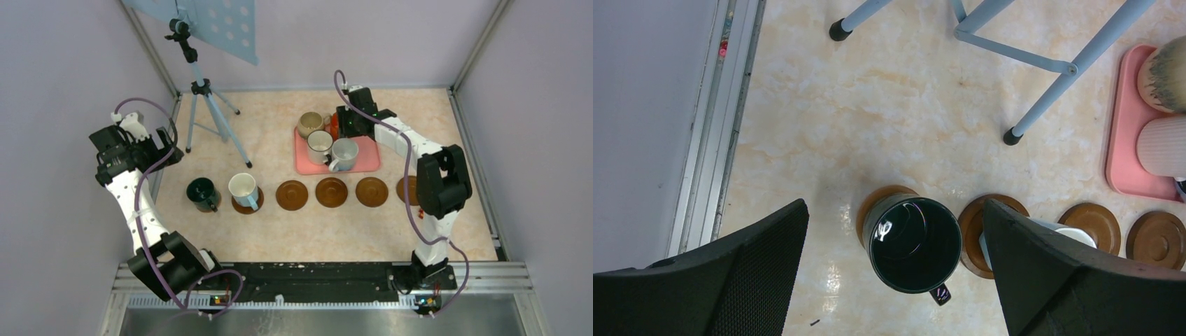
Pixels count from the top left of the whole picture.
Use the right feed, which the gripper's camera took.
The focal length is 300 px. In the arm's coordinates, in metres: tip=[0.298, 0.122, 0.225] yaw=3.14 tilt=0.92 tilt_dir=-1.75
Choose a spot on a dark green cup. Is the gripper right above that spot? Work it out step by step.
Dark green cup: at (915, 243)
Where the gripper would land: (854, 189)
Error right in the picture ≈ 0.070 m
Error up in the picture ≈ -0.064 m
Picture right, in the arm's axes = (cos(yaw), sin(yaw)) = (cos(3.14), sin(3.14)) = (-1.000, 0.002)
Picture up, in the arm's axes = (-sin(yaw), cos(yaw)) = (-0.002, -1.000)
Move = error right · picture right + error up · picture up = 0.070 · (-1.000, 0.002) + (-0.064) · (-0.002, -1.000) = (-0.070, 0.064) m
Goal = tip + move = (0.298, 0.122) + (-0.070, 0.064) = (0.228, 0.186) m
Distance to move = √((-0.070)² + 0.064²) = 0.095 m
Lined up (within 0.02 m)? 0.095 ≥ 0.02, so no
